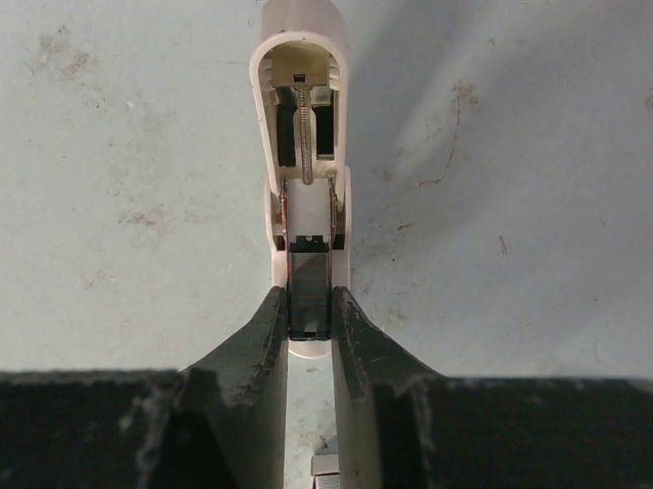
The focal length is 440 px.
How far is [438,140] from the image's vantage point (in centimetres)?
16.3

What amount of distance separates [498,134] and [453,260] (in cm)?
4.9

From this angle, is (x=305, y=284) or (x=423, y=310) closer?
(x=305, y=284)

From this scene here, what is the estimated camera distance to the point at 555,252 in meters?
0.165

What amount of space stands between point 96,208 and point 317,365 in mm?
100

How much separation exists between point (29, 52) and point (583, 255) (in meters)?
0.218

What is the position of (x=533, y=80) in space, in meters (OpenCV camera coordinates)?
(0.077, -0.061, 0.165)

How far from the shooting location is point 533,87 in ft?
0.540

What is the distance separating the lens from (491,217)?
16.4 cm

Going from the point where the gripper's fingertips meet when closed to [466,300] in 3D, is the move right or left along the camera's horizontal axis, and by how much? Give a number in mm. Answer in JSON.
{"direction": "right", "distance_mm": 58}

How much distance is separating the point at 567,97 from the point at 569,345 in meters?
0.093

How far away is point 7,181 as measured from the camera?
15.6 centimetres

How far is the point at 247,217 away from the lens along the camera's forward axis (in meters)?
0.160

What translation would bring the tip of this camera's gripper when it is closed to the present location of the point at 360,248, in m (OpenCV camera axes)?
(0.018, -0.017, 0.013)

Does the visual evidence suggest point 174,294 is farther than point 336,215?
Yes

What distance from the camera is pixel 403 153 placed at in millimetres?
163

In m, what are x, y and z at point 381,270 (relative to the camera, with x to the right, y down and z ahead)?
(0.020, 0.010, 0.162)

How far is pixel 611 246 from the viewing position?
6.55 inches

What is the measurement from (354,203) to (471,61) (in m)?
0.068

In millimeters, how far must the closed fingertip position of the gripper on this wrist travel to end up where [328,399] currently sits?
42

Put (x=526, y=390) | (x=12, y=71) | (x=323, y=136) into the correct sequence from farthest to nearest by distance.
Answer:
(x=12, y=71), (x=323, y=136), (x=526, y=390)

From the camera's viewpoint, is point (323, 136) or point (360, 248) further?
point (360, 248)

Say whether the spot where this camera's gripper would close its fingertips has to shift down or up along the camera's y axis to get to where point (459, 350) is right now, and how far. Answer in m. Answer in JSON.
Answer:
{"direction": "down", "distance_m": 0.021}

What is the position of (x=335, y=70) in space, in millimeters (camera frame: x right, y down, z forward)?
(2, -41, 104)

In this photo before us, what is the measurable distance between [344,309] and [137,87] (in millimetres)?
113

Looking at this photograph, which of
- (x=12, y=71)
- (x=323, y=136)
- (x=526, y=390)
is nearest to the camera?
(x=526, y=390)

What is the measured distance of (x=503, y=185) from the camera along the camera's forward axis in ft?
0.539
